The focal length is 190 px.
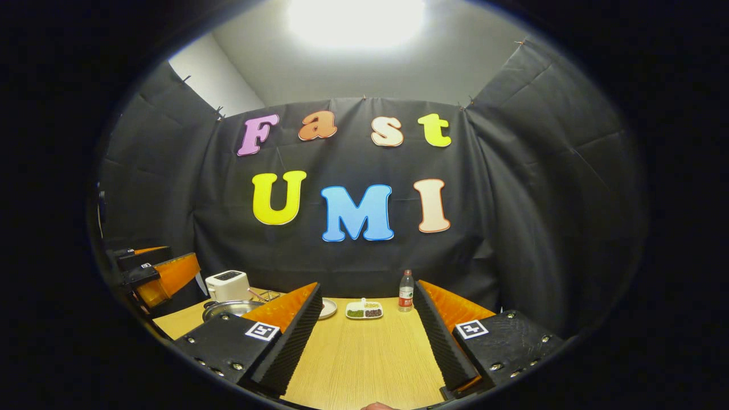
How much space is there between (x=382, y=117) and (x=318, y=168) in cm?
51.6

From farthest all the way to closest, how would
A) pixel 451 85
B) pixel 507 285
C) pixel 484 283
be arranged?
pixel 451 85 → pixel 484 283 → pixel 507 285

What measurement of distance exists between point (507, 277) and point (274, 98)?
9.413 feet

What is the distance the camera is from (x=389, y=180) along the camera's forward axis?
914mm

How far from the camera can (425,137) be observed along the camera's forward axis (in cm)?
93.5

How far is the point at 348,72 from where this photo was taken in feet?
4.69

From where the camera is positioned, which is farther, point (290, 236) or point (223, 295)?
point (290, 236)

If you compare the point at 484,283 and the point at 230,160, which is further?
the point at 230,160

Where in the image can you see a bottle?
[406, 292]

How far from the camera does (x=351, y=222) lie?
893mm

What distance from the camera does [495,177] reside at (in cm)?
72.7

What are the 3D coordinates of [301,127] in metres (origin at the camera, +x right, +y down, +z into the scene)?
(-0.388, -0.558, 0.954)

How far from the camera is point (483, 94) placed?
2.244 ft

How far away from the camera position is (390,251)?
874mm

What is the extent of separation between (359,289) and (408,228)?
43.6 cm

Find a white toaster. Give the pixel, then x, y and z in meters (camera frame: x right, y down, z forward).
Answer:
(228, 286), at (-0.576, 0.365, 0.535)

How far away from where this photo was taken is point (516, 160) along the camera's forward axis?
0.57 meters

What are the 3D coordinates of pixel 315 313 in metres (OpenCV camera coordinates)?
(-0.038, 0.089, 0.114)

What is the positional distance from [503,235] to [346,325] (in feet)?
2.63

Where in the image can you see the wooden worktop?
(364, 359)
